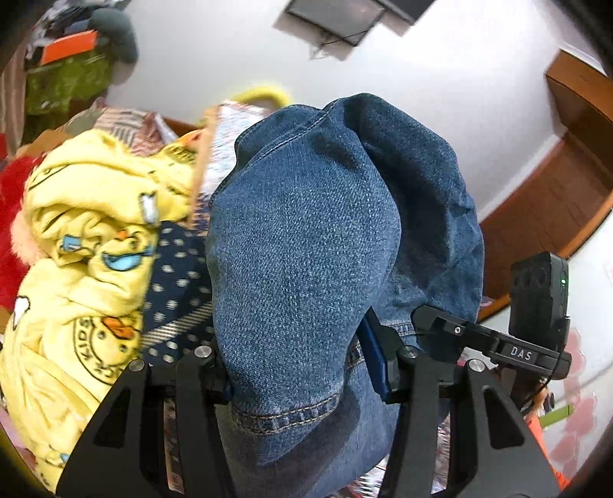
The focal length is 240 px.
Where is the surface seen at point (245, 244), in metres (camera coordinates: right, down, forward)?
(-0.026, -0.001, 0.097)

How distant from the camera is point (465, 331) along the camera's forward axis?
15.5cm

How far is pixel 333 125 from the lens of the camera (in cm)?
11.4

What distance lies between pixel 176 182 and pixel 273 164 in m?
0.29

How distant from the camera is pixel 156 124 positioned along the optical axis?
1.748ft

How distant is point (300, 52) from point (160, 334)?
4.129 ft

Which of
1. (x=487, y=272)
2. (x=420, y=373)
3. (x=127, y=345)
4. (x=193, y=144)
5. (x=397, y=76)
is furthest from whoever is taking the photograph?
(x=487, y=272)

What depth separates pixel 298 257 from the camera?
0.310 feet

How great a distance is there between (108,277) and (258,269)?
0.22 meters

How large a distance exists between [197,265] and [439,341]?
11.22 inches

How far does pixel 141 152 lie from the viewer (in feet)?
1.64

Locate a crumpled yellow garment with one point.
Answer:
(84, 268)

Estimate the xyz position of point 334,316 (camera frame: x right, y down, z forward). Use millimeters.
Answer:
(11, 28, 90)

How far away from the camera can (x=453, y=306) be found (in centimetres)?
17.5

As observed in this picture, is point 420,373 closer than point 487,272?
Yes

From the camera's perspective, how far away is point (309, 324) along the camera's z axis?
87mm

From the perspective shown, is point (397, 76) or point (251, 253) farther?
point (397, 76)

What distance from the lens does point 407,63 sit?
896mm
